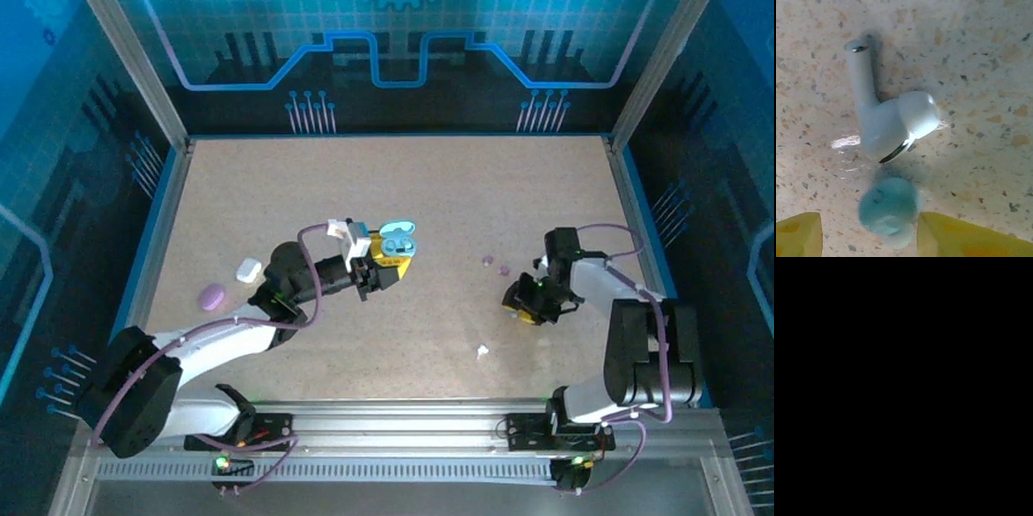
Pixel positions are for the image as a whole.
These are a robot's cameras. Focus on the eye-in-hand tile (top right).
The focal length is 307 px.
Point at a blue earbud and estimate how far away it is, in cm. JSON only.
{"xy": [887, 207], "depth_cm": 9.3}
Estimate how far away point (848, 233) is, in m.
0.122
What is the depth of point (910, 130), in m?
0.080
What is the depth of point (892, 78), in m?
0.084
